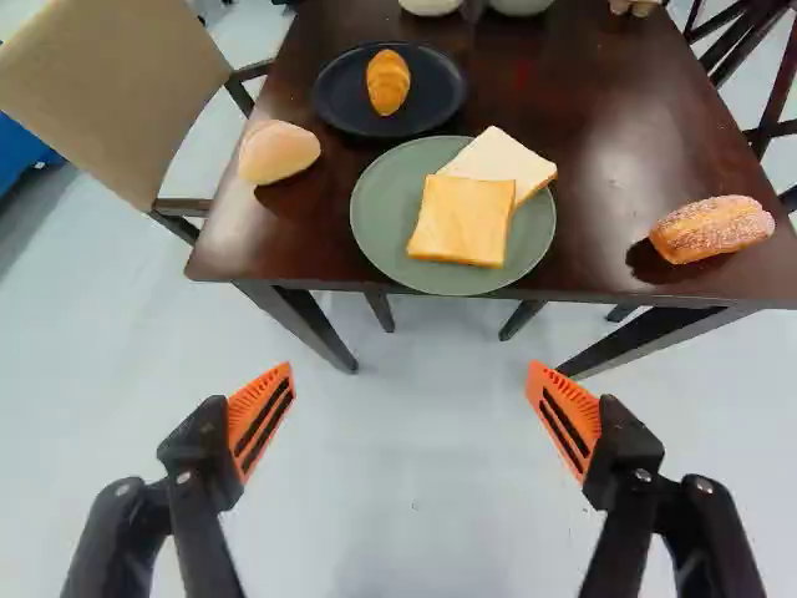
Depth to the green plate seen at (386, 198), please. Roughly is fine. roughly 395 mm
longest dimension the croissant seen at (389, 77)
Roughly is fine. roughly 101 mm
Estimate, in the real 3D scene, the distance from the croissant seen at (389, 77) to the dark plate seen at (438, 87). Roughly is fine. roughly 93 mm
